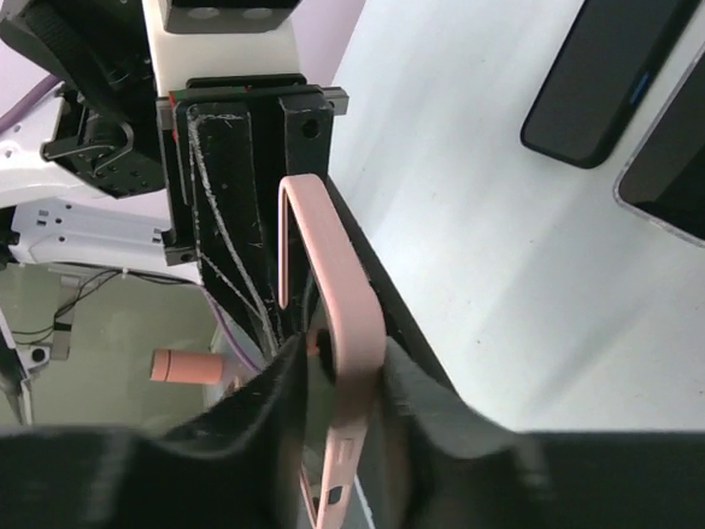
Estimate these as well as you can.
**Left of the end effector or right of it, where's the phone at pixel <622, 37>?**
Right.

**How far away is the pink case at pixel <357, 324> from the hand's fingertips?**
36 mm.

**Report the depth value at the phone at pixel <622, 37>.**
286 mm.

